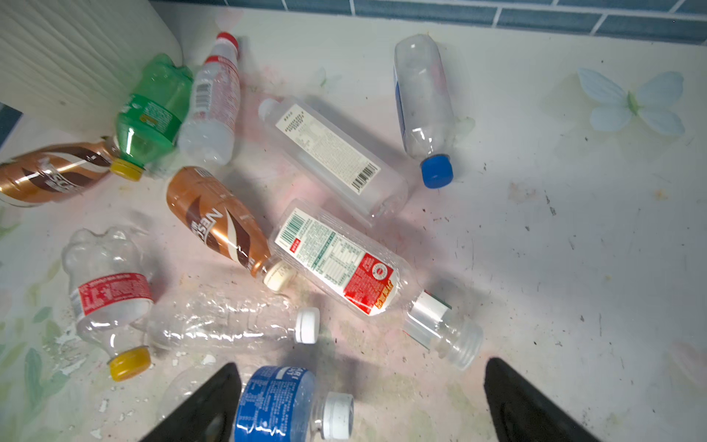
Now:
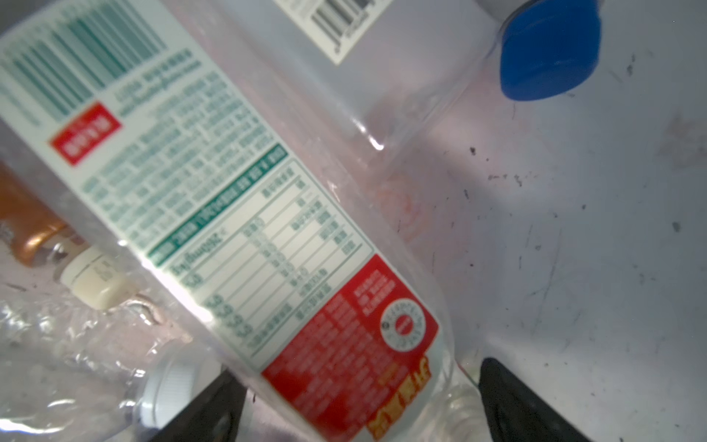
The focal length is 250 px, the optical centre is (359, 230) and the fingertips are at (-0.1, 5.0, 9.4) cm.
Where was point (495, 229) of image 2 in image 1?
[440, 241]
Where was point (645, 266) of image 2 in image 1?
[516, 247]
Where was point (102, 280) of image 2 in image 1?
[281, 276]
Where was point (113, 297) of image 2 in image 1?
[283, 284]
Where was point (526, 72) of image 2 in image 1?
[430, 179]
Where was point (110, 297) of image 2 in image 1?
[283, 283]
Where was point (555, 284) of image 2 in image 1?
[475, 263]
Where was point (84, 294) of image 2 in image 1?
[273, 283]
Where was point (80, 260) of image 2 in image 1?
[271, 270]
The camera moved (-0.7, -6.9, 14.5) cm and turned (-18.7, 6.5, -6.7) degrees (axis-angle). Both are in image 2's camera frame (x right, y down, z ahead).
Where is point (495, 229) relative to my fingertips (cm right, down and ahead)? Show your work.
In image 1: (440, 241)
Lens distortion: small
Corrected for the turn = (440, 241) rotated by (18.7, -6.5, 6.7) degrees = (415, 166)
Parallax in x = 415 - 495 = -80 px
Pixels from centre = 415 - 359 = 56 px
Depth = (focal length * move right - pixels from centre * move ahead) / parallax = (250 * (-0.7) - 56 * 14.5) / (-80) = (-175 - 812) / (-80) = -987 / (-80) = 12.3 cm
Right of the camera = (x - centre x) * depth / focal length = (495 - 359) * 12.3 / 250 = 6.7 cm
Down from the camera = (y - centre y) * depth / focal length = (229 - 230) * 12.3 / 250 = 0.0 cm
From the fingertips = (right, down, depth) - fingertips = (6.7, 0.0, 12.3) - (-0.1, 5.0, 9.4) = (6.8, -5.0, 2.9) cm
Between the fingers? no
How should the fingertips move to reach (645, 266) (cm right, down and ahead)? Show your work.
In image 1: (516, 247)
Lens distortion: small
Corrected for the turn = (516, 247) rotated by (18.7, -6.5, 6.7) degrees = (483, 182)
Parallax in x = 483 - 645 = -162 px
Pixels from centre = 483 - 359 = 124 px
Depth = (focal length * move right - pixels from centre * move ahead) / parallax = (250 * (-0.7) - 124 * 14.5) / (-162) = (-175 - 1798) / (-162) = -1973 / (-162) = 12.2 cm
Right of the camera ≈ 14.1 cm
Down from the camera ≈ 1.6 cm
From the fingertips = (right, down, depth) - fingertips = (14.1, 1.6, 12.2) - (-0.1, 5.0, 9.4) = (14.2, -3.4, 2.8) cm
Between the fingers? no
